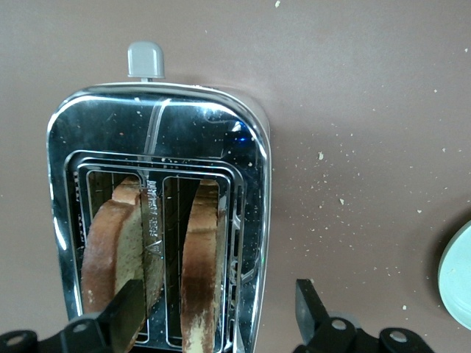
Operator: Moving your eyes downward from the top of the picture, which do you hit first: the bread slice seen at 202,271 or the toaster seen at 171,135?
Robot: The toaster.
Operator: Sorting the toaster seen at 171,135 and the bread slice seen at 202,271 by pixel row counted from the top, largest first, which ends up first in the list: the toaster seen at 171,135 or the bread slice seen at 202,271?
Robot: The bread slice.
